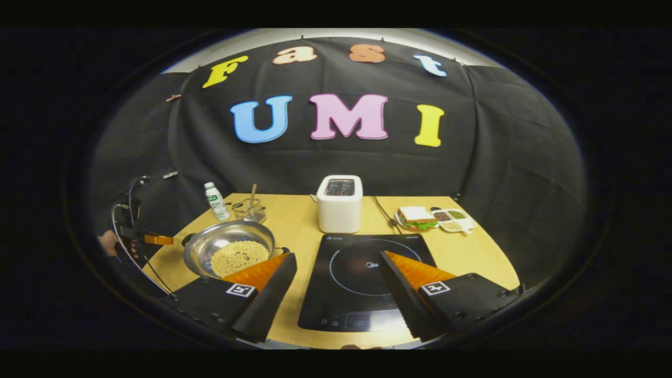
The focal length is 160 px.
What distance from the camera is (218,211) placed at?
47.0 cm

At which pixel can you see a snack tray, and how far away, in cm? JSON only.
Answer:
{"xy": [455, 217], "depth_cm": 50.4}

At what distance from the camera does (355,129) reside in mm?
703

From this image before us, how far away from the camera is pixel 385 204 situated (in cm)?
66.4

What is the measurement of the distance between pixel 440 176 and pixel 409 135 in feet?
1.15

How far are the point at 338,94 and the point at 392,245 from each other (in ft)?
2.51

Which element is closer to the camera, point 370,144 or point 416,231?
point 416,231

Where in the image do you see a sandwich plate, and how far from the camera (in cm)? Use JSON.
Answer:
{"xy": [417, 216], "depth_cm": 47.9}

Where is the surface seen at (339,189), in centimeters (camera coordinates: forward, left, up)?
(48.9, -1.1, 4.3)

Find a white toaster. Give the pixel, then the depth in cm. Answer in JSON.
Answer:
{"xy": [339, 205], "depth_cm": 41.8}

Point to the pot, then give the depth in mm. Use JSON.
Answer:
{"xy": [210, 236], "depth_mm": 359}

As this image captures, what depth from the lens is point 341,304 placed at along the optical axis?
0.22m

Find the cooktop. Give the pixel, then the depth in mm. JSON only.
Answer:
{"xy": [362, 283], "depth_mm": 270}

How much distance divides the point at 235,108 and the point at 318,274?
0.92 meters

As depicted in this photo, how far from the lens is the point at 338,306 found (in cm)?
21.7

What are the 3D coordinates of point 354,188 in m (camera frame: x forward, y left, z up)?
(0.490, -0.055, 0.045)

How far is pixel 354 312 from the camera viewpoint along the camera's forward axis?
20.2 cm

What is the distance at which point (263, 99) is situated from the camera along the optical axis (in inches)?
22.21

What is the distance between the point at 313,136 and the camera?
2.402ft

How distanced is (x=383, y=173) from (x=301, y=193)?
0.49 meters

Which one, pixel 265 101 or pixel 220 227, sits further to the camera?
pixel 265 101

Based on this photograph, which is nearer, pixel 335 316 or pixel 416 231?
pixel 335 316
